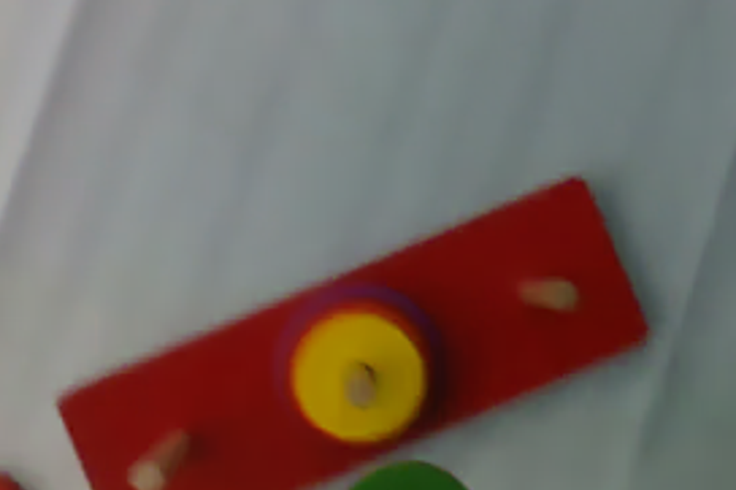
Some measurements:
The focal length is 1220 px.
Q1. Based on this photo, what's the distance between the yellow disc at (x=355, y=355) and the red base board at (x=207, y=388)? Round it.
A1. approx 2 in

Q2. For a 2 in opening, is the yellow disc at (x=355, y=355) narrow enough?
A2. Yes

